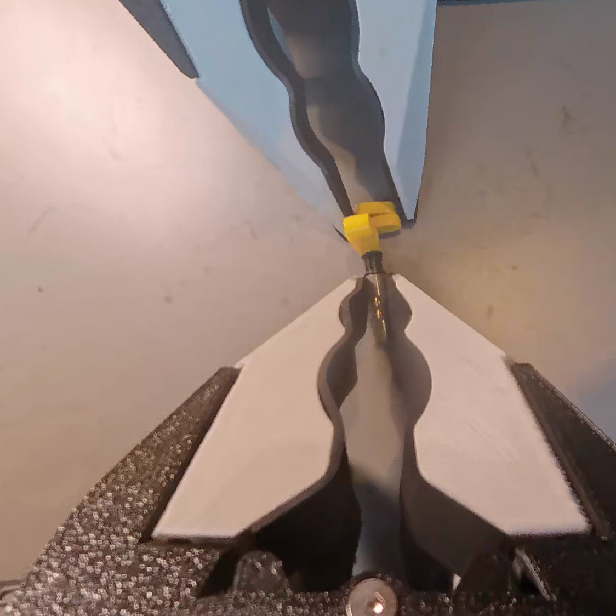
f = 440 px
Q: need distance point (323, 482) to point (190, 10)
(Unit: mm) Just the number.
A: 121
Q: Guess how far point (323, 482) is from the lens. (Unit: mm) Just the number.
A: 70
Q: Find the distance between point (424, 494) and point (400, 115). (Unit: mm) Just the number.
A: 105
Q: What is the distance between the camera and point (424, 494) in mm? Just the number.
A: 67
Q: Which sits further from the lens, point (552, 50) or point (400, 115)?
A: point (552, 50)
Q: Distance from camera to point (4, 200) minus distance to point (190, 10): what is it in mm? Just the number.
A: 84
Q: So how far away from us is point (368, 406) in this picture in mm? Just the number.
A: 146
